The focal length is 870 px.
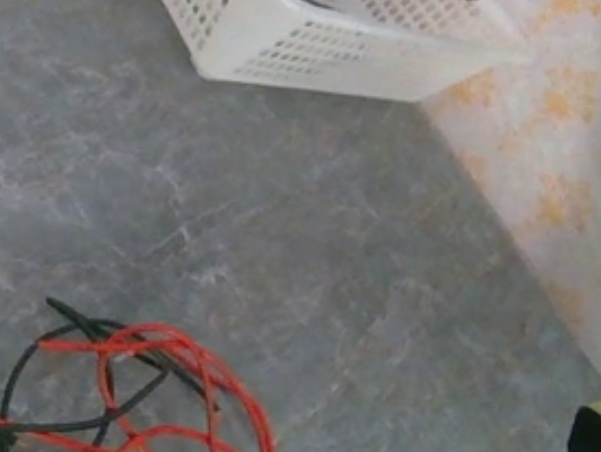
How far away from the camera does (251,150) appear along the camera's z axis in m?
0.594

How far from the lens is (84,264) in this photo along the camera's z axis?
43.2 centimetres

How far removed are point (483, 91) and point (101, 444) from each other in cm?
58.1

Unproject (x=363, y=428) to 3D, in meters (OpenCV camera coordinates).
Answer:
(0.032, 0.111, 0.505)

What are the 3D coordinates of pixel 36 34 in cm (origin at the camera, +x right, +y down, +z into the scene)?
(-16.3, -11.8, 51.0)

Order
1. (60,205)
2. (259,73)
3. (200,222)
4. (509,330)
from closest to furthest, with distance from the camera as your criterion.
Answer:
(60,205) < (200,222) < (259,73) < (509,330)

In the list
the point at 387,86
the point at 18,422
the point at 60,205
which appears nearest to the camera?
the point at 18,422

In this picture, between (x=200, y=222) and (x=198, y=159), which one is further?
(x=198, y=159)

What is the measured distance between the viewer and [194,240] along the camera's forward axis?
1.642 ft

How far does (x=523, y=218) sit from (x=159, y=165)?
42.5cm

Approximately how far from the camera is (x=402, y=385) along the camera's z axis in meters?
0.553

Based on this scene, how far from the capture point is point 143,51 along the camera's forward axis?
579mm

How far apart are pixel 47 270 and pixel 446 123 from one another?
0.547 meters

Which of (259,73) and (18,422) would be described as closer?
(18,422)

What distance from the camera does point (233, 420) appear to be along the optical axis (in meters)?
0.443

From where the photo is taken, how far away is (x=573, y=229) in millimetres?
807

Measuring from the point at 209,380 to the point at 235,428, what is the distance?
27 millimetres

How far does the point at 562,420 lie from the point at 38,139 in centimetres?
41.5

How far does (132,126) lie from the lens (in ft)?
1.718

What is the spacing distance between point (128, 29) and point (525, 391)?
1.215 feet

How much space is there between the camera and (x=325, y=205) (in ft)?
2.023

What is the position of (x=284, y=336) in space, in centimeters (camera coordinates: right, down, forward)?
(-1.1, 6.2, 50.6)
